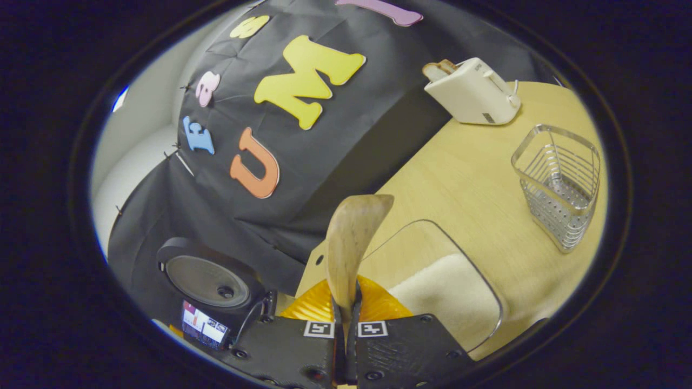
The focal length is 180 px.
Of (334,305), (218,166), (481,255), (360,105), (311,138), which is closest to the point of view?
(334,305)

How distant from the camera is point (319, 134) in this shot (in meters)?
0.56

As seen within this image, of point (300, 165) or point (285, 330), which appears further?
point (300, 165)

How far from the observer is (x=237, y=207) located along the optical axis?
2.978 ft

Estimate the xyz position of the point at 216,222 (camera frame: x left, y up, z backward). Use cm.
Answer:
(83.1, -8.6, -93.4)

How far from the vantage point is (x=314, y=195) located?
742mm

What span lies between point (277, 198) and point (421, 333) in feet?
2.75

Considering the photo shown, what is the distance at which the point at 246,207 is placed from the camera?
35.28 inches

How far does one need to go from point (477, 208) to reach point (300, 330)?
30.4 cm

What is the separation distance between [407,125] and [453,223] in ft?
1.32

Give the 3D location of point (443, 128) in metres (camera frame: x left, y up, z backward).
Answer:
(-0.332, 0.315, -0.475)

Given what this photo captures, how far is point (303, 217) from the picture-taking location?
0.86 meters

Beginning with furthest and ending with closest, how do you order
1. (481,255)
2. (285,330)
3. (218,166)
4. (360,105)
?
(218,166), (360,105), (481,255), (285,330)

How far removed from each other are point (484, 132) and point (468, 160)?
4.40 inches

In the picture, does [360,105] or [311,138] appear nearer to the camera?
[360,105]

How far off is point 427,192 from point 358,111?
1.165 ft

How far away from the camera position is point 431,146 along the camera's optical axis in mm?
482

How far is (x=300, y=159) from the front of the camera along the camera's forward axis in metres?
0.64

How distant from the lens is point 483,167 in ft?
0.86

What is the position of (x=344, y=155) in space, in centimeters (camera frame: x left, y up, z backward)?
(-0.1, 21.8, -59.7)

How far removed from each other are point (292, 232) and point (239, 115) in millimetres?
752

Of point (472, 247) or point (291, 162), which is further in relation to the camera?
point (291, 162)

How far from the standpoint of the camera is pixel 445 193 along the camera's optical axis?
0.33 meters
